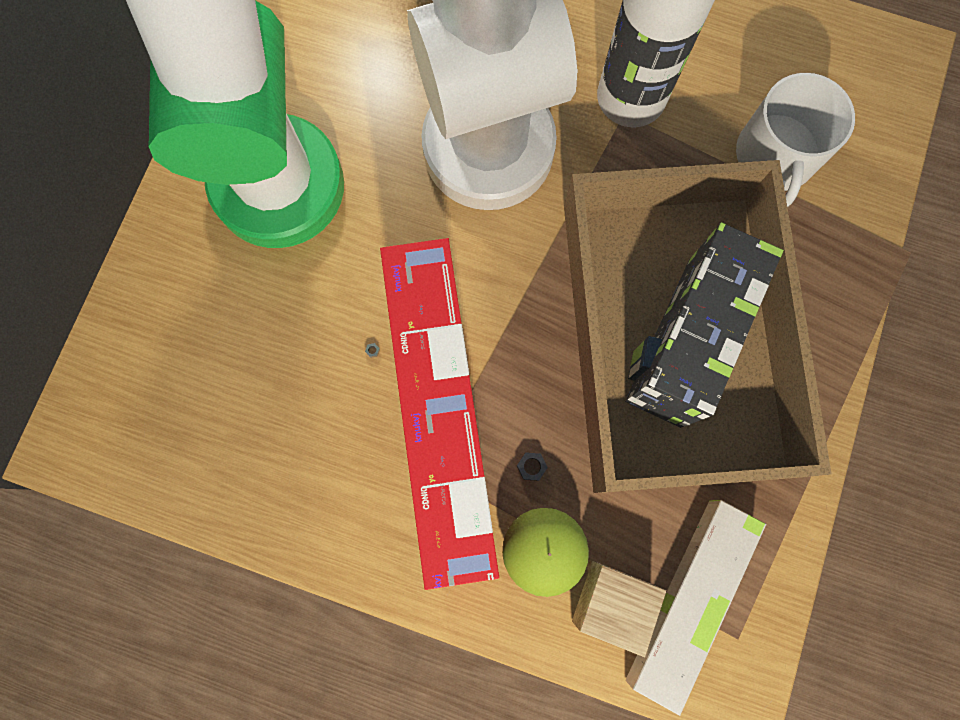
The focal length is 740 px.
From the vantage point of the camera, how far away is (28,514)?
1.37 metres

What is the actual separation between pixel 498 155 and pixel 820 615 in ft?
3.54

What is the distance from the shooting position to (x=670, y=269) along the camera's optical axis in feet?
2.52

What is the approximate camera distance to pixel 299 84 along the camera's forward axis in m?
0.81

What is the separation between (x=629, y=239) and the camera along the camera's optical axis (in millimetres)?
773

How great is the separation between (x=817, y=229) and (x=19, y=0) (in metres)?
0.75

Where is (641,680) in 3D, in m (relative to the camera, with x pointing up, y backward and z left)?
(-0.284, -0.657, -0.143)

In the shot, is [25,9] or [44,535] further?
[44,535]

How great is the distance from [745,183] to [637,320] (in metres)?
0.17

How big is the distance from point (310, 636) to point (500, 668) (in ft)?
1.13

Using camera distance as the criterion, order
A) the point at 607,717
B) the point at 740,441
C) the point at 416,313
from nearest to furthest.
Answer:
1. the point at 416,313
2. the point at 740,441
3. the point at 607,717

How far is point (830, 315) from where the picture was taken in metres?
0.76

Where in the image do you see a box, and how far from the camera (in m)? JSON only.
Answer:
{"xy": [438, 416], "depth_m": 0.550}

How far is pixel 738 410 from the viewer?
738mm

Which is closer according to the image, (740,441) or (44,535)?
(740,441)

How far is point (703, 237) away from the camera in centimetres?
77.3

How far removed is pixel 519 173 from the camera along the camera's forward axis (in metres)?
0.76

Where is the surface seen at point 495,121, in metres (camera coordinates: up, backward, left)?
(0.205, -0.638, -0.013)
